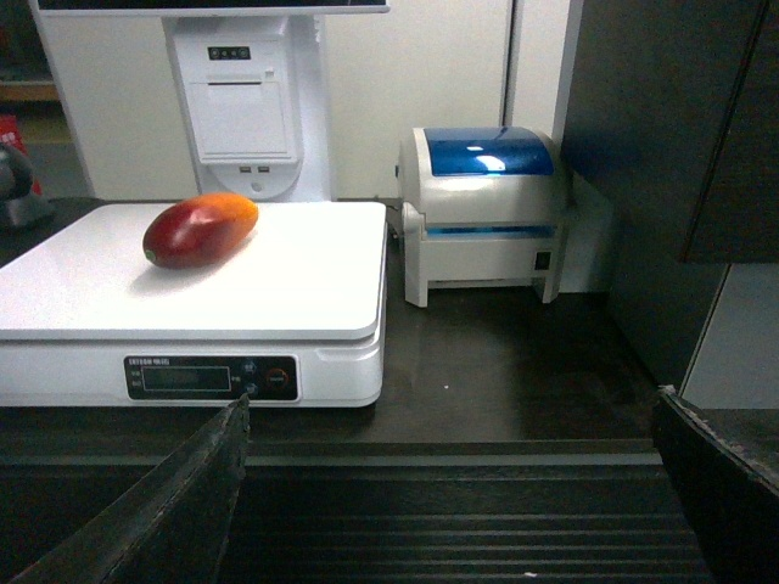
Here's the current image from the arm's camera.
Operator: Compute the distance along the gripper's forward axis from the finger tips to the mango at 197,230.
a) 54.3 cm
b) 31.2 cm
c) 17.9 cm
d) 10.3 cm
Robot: b) 31.2 cm
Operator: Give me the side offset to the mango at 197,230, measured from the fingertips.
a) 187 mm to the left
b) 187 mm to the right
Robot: a) 187 mm to the left
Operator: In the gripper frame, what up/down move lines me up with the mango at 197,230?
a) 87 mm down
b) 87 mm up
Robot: a) 87 mm down
